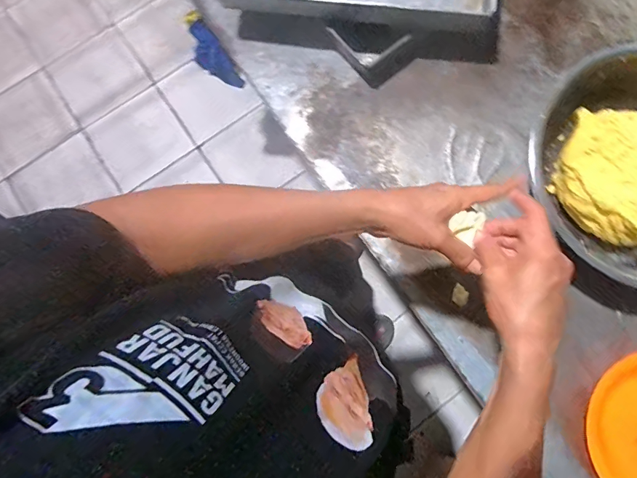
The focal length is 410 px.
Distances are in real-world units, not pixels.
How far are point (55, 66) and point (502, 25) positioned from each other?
5.419ft

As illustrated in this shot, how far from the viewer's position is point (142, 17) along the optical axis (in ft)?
5.419

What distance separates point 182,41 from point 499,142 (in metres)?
1.367

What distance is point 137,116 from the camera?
63.45 inches

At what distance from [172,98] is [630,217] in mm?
1537

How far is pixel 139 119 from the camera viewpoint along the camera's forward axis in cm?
161.1

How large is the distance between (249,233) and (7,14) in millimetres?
1866

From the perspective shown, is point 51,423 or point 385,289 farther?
point 385,289

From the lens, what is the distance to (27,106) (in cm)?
167.0

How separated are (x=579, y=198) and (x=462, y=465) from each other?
420 millimetres

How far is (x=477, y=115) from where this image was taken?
2.201 feet

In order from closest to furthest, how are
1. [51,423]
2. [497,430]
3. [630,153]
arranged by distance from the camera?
[51,423]
[497,430]
[630,153]

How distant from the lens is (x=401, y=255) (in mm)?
667

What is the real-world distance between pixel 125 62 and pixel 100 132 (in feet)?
0.927

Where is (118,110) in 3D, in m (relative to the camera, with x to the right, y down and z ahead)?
(-0.716, -0.483, 1.617)

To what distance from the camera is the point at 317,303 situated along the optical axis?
1.394 feet

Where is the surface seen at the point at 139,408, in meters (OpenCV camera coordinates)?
(-0.077, 0.074, 0.210)

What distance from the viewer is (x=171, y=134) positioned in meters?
1.610

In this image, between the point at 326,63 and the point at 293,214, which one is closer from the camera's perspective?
the point at 293,214

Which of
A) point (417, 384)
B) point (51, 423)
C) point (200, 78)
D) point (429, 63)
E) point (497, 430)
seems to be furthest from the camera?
point (200, 78)

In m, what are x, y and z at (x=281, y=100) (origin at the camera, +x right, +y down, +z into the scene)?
(-0.061, -0.246, 0.726)

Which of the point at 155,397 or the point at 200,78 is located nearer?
the point at 155,397

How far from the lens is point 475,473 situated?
36.0 centimetres
